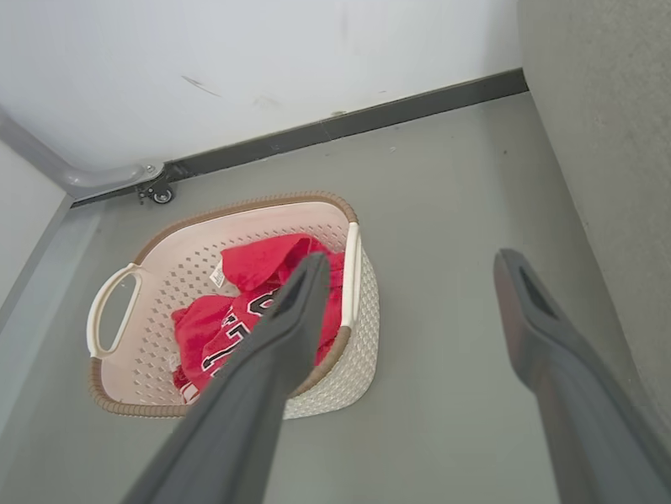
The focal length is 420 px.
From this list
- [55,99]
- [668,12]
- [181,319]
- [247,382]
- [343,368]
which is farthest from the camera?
[55,99]

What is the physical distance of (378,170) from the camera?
2.233 ft

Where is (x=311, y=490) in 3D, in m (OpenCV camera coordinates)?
(-0.026, 0.255, 0.430)

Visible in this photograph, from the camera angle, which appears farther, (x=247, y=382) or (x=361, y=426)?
(x=361, y=426)

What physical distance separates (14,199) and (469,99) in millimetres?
768

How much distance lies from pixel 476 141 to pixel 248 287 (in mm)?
409

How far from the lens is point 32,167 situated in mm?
784

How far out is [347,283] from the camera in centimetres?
36.7

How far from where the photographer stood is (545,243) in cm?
48.6

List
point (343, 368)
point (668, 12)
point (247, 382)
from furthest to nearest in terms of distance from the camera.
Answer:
point (343, 368) → point (668, 12) → point (247, 382)

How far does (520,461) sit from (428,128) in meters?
0.524

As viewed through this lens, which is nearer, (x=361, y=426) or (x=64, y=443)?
(x=361, y=426)

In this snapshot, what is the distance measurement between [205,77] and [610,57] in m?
0.580

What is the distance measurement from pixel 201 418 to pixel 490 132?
65.6cm

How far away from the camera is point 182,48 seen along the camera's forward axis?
2.104ft

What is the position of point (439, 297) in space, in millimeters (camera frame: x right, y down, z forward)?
(131, 56, 504)

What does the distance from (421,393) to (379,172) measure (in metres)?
0.370

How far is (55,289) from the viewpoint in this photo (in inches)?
30.63

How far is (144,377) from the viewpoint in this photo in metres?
0.480

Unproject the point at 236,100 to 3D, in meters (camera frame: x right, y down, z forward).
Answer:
(-0.156, -0.242, 0.701)

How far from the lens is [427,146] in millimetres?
670

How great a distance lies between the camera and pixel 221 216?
513 millimetres

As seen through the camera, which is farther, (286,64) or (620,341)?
(286,64)
